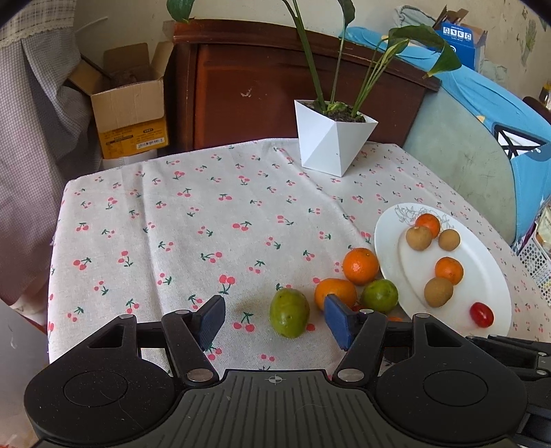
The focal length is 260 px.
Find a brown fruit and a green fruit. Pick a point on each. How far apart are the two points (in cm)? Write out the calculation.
Brown fruit: pixel (439, 289), depth ~ 19.0 cm
Green fruit: pixel (289, 308), depth ~ 16.0 cm
Offset across the image ~ 13.4 cm
Depth offset = 19.0 - 16.0 = 3.0 cm
Straight-line distance = sqrt(offset across the image**2 + depth offset**2) = sqrt(13.4**2 + 3.0**2) = 13.7 cm
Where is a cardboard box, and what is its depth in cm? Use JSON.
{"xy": [127, 95], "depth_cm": 30.7}
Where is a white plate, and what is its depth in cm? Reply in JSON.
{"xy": [408, 268], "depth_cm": 23.0}
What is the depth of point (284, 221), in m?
0.250
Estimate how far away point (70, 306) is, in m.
0.142
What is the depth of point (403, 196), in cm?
33.2
